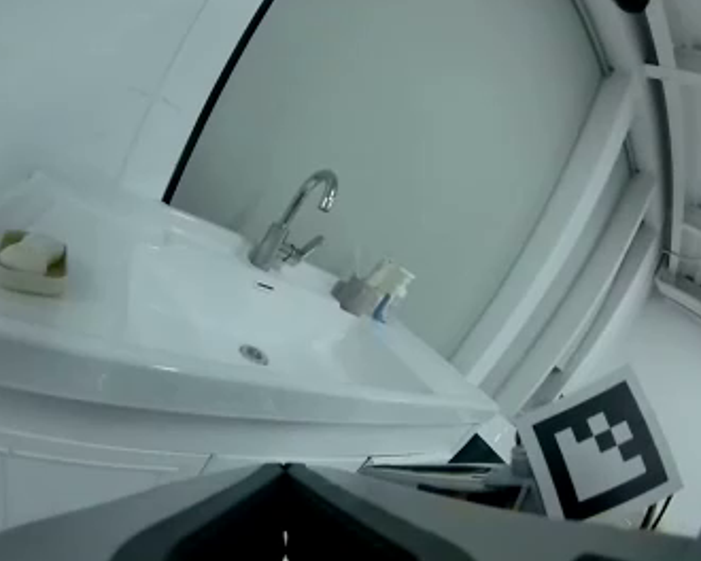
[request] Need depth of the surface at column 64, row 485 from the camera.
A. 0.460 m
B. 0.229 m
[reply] B. 0.229 m
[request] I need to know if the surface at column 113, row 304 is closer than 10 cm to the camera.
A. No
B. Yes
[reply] A. No
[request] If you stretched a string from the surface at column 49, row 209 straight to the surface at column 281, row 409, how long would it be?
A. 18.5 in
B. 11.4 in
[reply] A. 18.5 in
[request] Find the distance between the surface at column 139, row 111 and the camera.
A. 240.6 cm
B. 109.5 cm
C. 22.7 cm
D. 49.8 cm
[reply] D. 49.8 cm
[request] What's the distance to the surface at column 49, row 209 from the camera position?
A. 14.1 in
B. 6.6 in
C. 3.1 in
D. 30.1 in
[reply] A. 14.1 in
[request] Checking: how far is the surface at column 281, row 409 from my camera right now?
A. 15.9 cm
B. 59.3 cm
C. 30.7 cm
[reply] C. 30.7 cm
